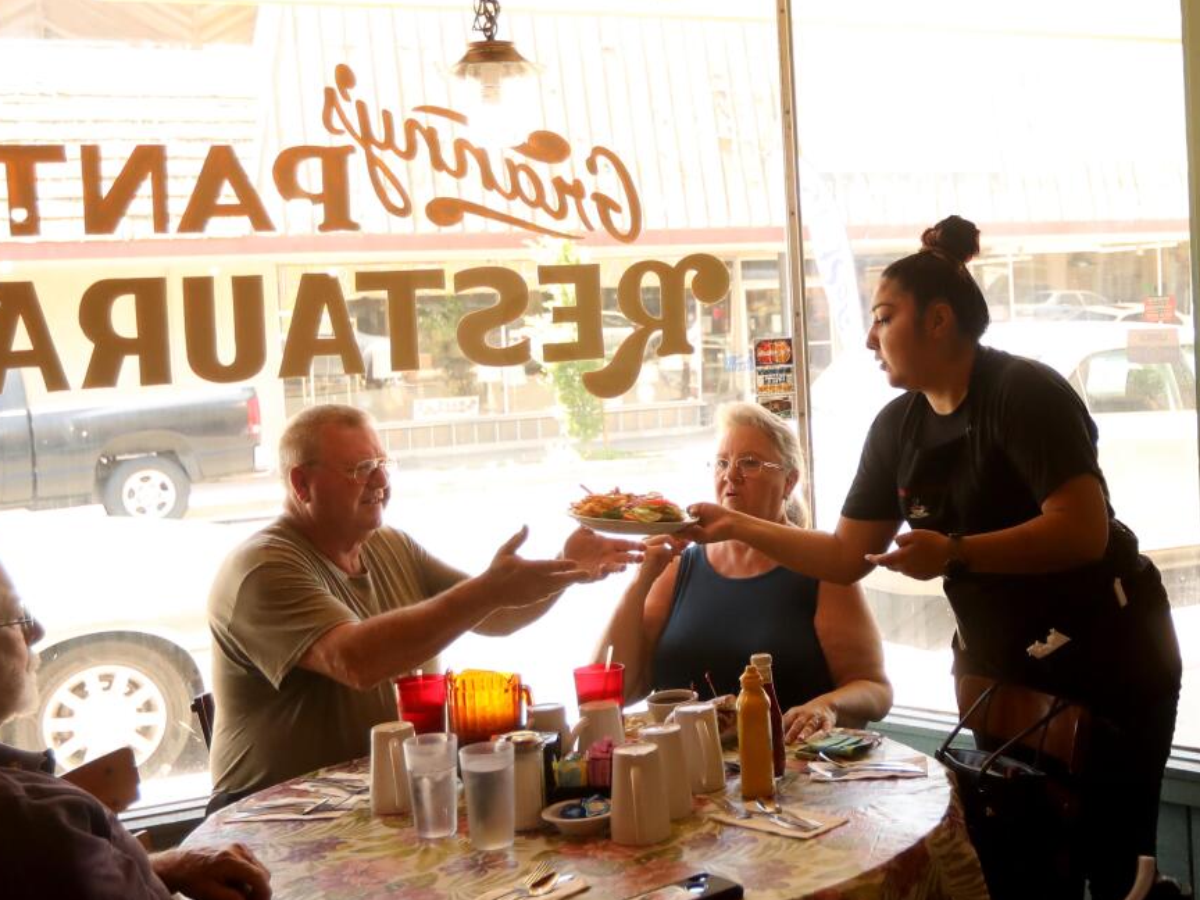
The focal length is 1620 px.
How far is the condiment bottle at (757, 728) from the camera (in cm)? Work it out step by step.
Endpoints: (755, 655), (764, 801)
Physical size ≈ 23.0 cm
Apparent size = √((764 − 755)² + (801 − 655)²) = 146 px
Distance = focal length × physical size / apparent size = 1620 × 23.0 / 146 = 255.2 cm
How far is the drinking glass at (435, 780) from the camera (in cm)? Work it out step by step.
Endpoints: (428, 732), (438, 840)
Physical size ≈ 16.5 cm
Apparent size = √((438 − 428)² + (840 − 732)²) = 108 px
Distance = focal length × physical size / apparent size = 1620 × 16.5 / 108 = 247.5 cm
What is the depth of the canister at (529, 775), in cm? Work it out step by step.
Endpoints: (530, 730), (530, 833)
Physical size ≈ 15.9 cm
Apparent size = 833 − 730 = 103 px
Distance = focal length × physical size / apparent size = 1620 × 15.9 / 103 = 250.1 cm
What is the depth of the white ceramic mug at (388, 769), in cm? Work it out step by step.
Endpoints: (392, 720), (387, 819)
Physical size ≈ 15.7 cm
Apparent size = √((392 − 387)² + (819 − 720)²) = 99 px
Distance = focal length × physical size / apparent size = 1620 × 15.7 / 99 = 256.9 cm
